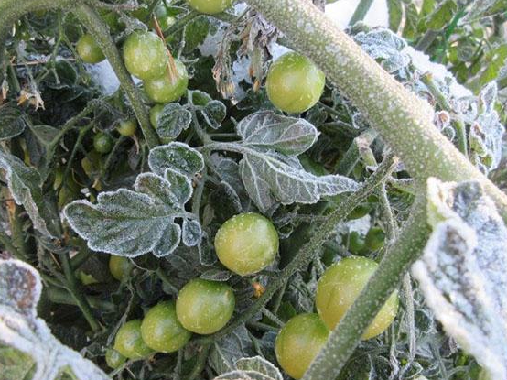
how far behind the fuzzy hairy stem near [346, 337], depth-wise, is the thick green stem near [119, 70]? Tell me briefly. 14.7 centimeters.
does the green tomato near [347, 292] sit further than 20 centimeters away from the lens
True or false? true
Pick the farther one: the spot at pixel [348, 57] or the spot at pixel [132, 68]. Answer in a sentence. The spot at pixel [132, 68] is deeper.
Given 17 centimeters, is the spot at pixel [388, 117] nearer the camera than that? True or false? false
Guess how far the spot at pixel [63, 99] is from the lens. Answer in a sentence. It's roughly 46.8 centimeters from the lens.
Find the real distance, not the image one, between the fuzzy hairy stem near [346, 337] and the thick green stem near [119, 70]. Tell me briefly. Roughly 18.9 centimeters in a straight line.
